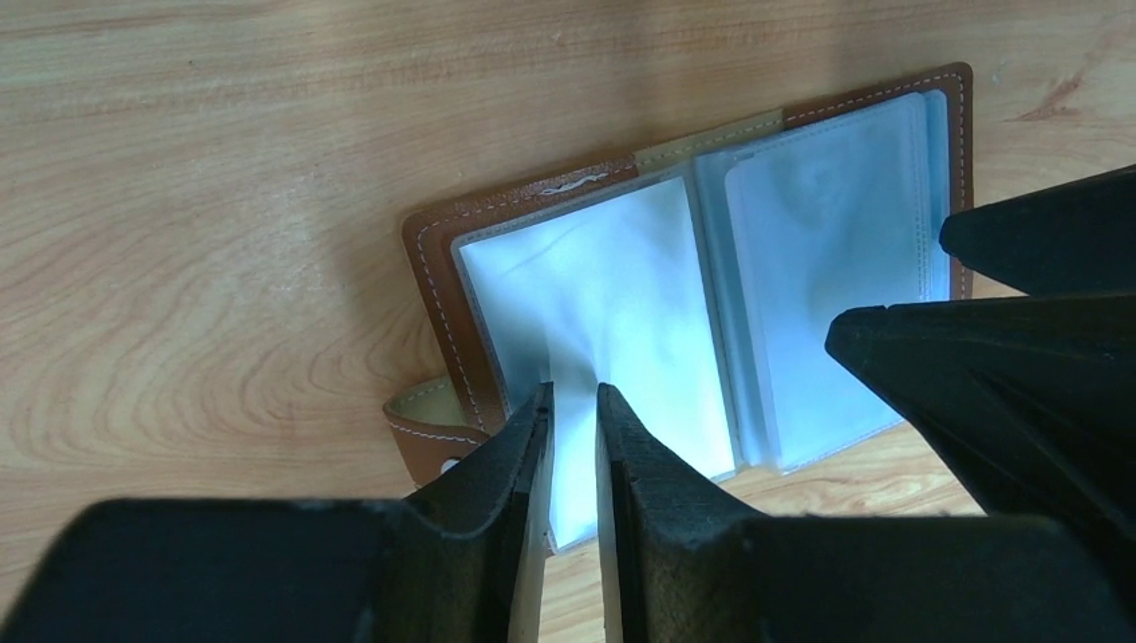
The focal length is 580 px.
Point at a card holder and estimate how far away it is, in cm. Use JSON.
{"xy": [653, 273], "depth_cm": 14.7}
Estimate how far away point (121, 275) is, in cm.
12.1
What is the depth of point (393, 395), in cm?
14.5
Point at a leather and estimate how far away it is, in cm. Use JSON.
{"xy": [440, 434], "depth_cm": 14.2}
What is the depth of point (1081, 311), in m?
0.09
